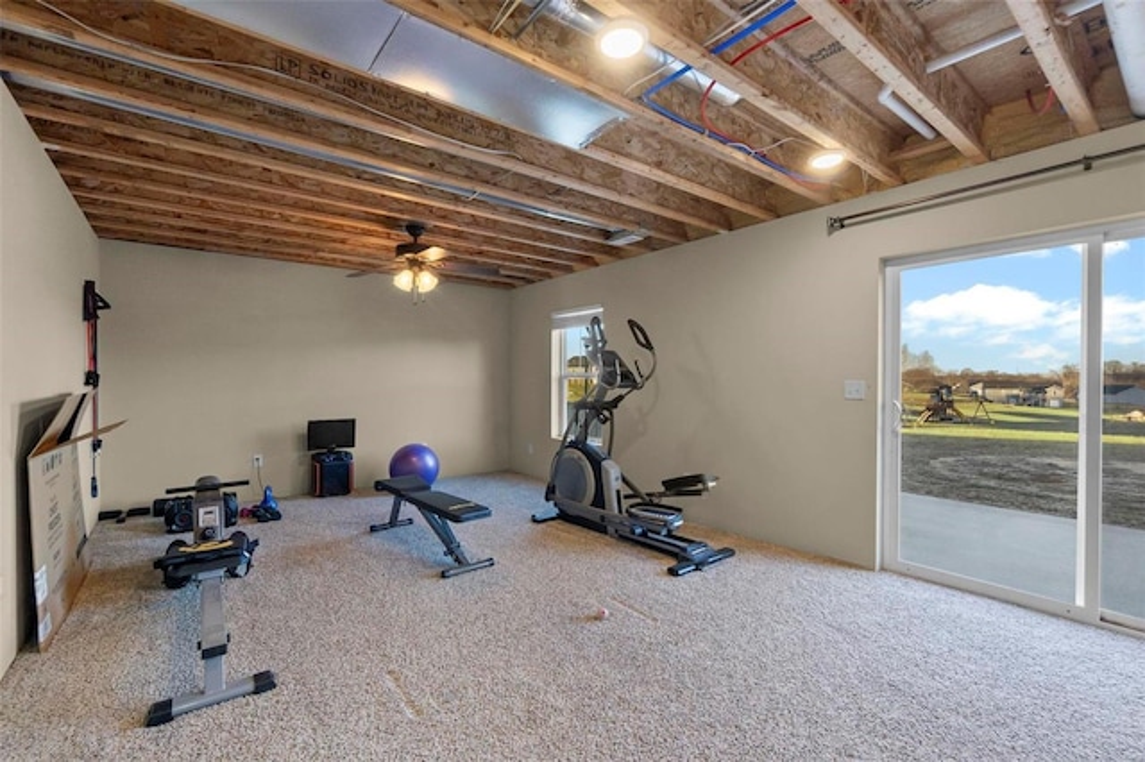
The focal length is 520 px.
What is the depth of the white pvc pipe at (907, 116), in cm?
267.4
